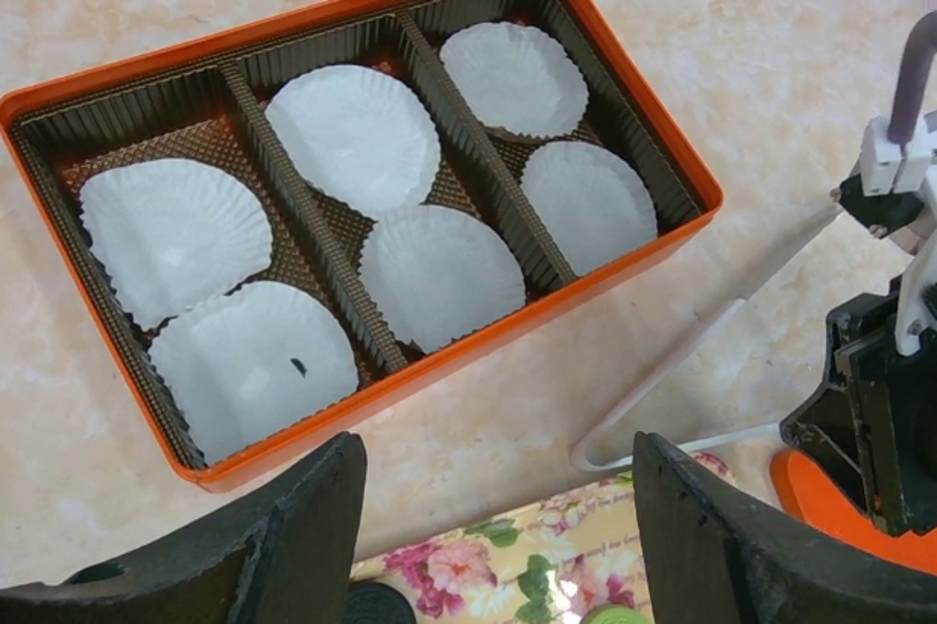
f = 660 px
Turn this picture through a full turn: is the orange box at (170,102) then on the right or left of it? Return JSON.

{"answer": "left"}

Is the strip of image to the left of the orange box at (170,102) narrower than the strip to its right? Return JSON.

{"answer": "yes"}

